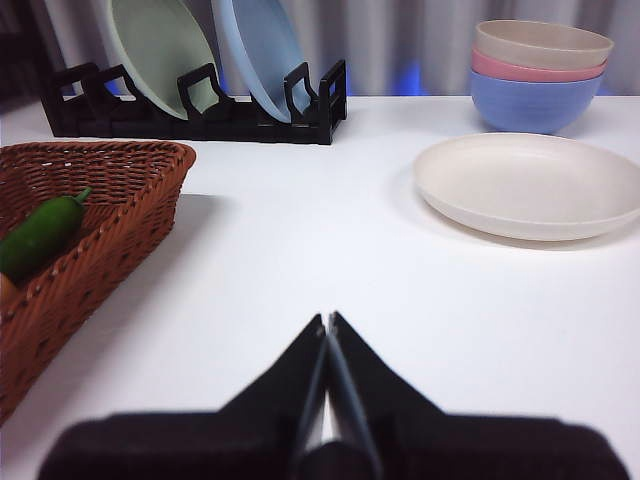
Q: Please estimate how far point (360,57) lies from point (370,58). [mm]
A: Looks like 17 mm.
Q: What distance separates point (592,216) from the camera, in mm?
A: Around 384 mm.
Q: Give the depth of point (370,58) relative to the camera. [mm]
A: That's 739 mm.
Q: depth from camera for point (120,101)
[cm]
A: It's roughly 69.1 cm from the lens.
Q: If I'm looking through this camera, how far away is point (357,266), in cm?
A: That's 34.8 cm.
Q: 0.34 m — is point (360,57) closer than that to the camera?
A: Nope
